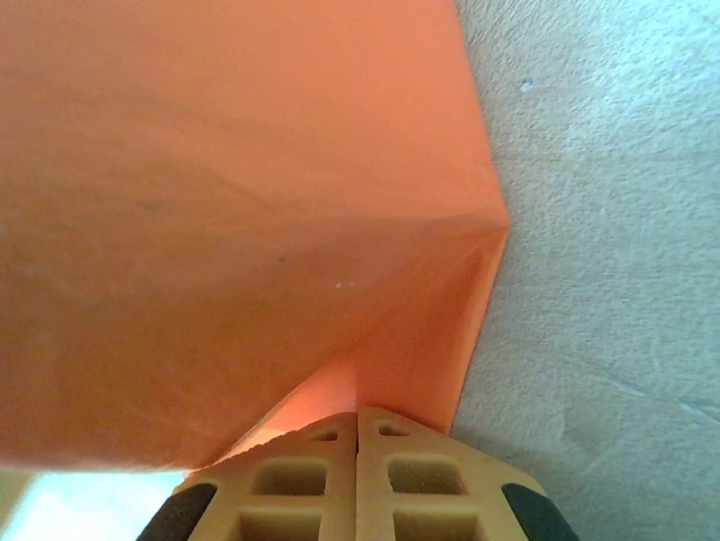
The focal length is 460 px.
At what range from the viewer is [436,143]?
7.7cm

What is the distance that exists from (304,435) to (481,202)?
50mm

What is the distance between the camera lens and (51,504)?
29.4 cm

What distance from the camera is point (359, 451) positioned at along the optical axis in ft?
0.242

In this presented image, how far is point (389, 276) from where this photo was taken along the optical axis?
0.271 ft

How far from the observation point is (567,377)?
6.7 cm

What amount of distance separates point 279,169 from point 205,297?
0.086ft

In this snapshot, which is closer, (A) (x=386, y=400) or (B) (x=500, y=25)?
(B) (x=500, y=25)

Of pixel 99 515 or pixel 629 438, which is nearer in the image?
pixel 629 438

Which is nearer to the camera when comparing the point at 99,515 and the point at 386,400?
the point at 386,400

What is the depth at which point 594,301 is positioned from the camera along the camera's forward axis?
6.3 centimetres

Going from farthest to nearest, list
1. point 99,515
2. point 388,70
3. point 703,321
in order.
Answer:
point 99,515 > point 388,70 > point 703,321

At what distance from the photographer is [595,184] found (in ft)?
0.202

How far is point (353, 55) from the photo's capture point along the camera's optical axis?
0.080 metres

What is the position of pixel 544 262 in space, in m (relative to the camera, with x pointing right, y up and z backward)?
(0.027, 0.001, -0.067)

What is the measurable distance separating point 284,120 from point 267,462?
58 mm

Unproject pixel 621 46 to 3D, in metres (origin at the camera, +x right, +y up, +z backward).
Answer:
(0.033, 0.028, -0.057)

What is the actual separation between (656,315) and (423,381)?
0.040 meters

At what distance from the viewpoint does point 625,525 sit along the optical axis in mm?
64

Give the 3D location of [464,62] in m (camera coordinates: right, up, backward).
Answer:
(0.017, 0.034, -0.074)

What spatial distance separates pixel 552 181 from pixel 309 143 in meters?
0.041

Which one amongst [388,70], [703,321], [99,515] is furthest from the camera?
[99,515]

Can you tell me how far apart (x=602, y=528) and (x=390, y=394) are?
40mm
